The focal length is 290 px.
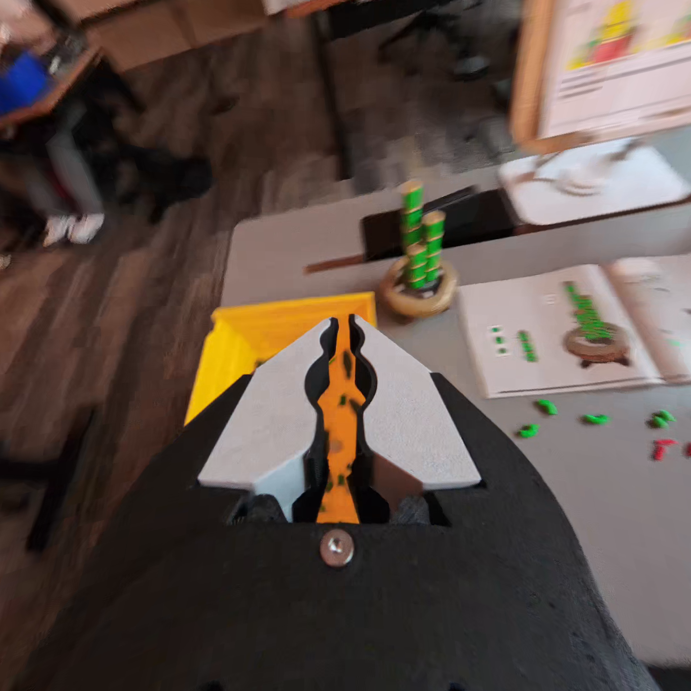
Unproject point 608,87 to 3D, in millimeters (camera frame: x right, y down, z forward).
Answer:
(289, -283, 318)

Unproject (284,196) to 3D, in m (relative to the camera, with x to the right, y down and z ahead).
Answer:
(-0.375, -0.920, 1.792)

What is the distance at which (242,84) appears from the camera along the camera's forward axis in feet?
8.618

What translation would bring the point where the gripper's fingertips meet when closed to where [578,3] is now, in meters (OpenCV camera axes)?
(0.227, -0.318, 0.129)

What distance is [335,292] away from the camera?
0.491 meters

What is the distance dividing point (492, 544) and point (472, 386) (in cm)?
35.3

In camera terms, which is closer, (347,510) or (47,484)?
(347,510)

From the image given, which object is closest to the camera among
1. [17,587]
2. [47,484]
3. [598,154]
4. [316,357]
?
[316,357]

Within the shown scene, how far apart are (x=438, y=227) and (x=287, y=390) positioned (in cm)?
29.8

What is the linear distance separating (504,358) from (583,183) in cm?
34.3

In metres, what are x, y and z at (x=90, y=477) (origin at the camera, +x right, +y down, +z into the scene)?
(-1.070, 0.551, 1.215)

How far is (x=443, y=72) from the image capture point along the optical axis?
2035 millimetres

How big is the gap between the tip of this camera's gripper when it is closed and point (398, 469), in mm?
97

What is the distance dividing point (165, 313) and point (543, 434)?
1.725 metres

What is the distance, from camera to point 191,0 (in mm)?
3654

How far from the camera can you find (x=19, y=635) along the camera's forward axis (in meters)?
1.001

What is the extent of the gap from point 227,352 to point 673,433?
531mm

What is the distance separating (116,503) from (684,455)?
1.595 m

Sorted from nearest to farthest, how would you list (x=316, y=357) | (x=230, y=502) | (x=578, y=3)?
1. (x=230, y=502)
2. (x=316, y=357)
3. (x=578, y=3)

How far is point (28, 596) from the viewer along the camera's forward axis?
105.4 cm

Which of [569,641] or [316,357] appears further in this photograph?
[316,357]

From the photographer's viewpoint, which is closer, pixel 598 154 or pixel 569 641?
pixel 569 641

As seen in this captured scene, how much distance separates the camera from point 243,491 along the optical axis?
0.063m

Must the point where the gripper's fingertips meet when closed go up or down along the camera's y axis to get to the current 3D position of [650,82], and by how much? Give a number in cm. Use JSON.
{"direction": "up", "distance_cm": 27.0}

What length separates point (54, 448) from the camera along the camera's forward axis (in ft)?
4.291

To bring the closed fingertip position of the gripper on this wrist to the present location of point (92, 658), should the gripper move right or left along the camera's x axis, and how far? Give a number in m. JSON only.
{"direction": "left", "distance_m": 0.034}

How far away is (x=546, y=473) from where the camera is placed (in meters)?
0.322
